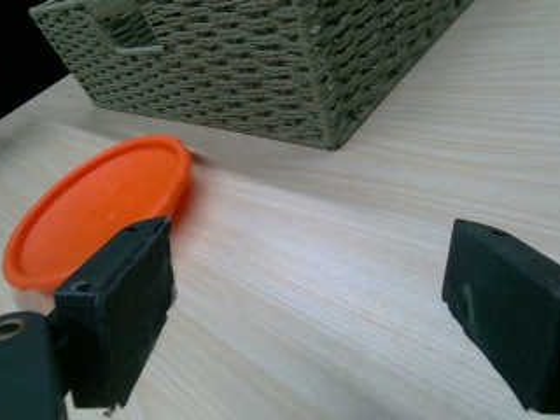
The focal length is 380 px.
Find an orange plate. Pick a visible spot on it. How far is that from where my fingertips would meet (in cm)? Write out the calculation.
Where the fingertips would meet: at (300, 232), depth ≈ 11.2 cm
Orange plate: at (125, 188), depth ≈ 30.0 cm
Forward = object depth - fingertip depth = 30.0 - 11.2 = 18.8 cm
Right of the fingertips ≈ -12.4 cm
Down from the fingertips ≈ -2.4 cm
Total distance = sqrt(forward^2 + right^2 + down^2) = sqrt(18.8^2 + (-12.4)^2 + (-2.4)^2) = 22.6 cm
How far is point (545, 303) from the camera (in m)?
0.067
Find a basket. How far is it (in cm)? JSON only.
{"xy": [272, 69], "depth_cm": 23.8}
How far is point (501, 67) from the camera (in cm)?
25.7
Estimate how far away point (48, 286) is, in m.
0.225
